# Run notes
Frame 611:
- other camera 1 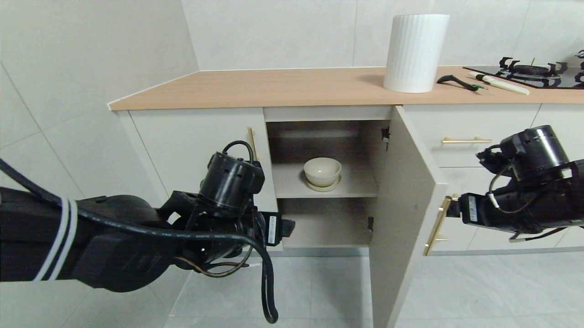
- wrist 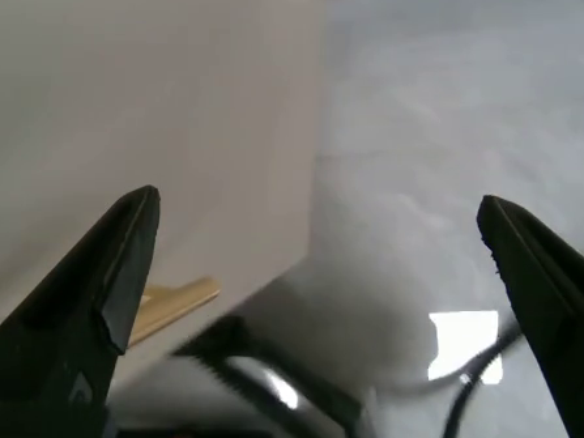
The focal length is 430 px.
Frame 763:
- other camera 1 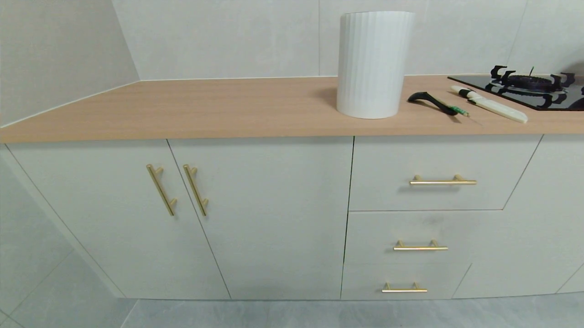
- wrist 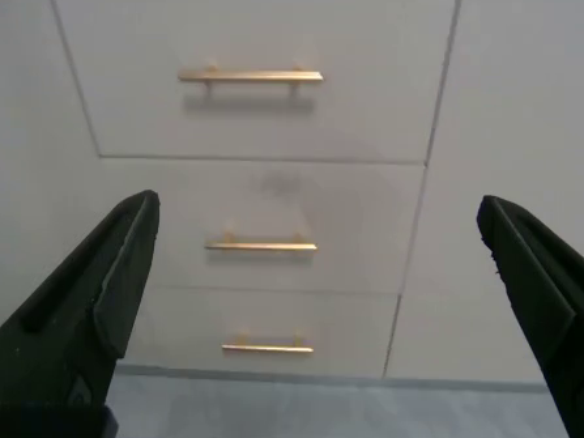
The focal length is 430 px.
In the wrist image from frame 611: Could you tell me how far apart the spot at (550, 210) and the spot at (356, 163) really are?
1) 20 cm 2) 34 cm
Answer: 2) 34 cm
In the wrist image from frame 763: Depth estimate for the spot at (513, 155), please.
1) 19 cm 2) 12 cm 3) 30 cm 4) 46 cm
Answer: 4) 46 cm
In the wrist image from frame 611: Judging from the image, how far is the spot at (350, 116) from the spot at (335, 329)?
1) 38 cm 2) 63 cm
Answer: 1) 38 cm
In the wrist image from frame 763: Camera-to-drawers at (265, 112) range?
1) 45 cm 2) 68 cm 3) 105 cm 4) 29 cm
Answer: 1) 45 cm
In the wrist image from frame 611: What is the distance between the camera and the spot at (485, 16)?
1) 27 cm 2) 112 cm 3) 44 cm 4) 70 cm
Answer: 4) 70 cm
